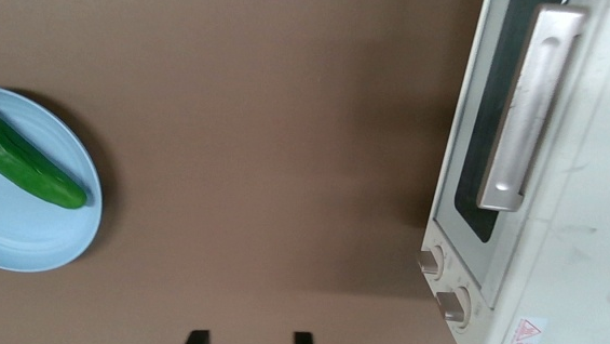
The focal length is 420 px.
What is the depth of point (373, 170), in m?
0.484
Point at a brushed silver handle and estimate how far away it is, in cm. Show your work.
Pixel: (557, 24)
Opposite edges: (493, 209), (564, 5)
Apparent size = sqrt((564 - 493)^2 + (209 - 5)^2) = 216 px
Physical size: about 13.3 cm
Distance = focal length * physical size / apparent size = 420 * 13.3 / 216 = 25.9 cm
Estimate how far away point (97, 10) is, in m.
0.413
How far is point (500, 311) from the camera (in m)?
0.314
